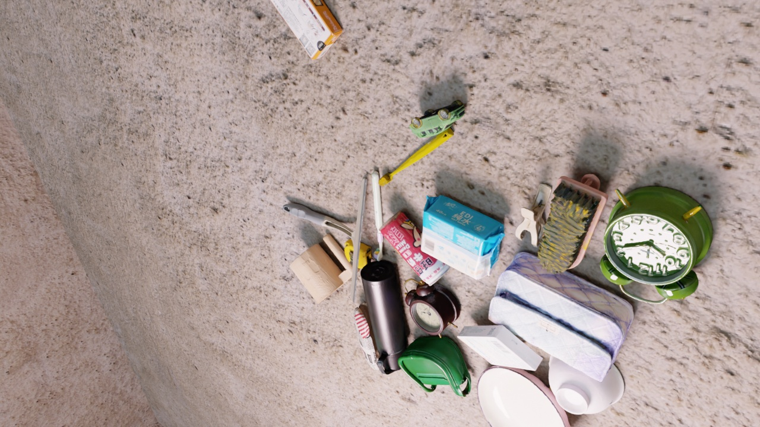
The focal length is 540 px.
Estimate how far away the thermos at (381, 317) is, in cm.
108.6
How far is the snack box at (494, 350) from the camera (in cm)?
90.5
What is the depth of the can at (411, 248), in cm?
94.7
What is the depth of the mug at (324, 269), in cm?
115.1
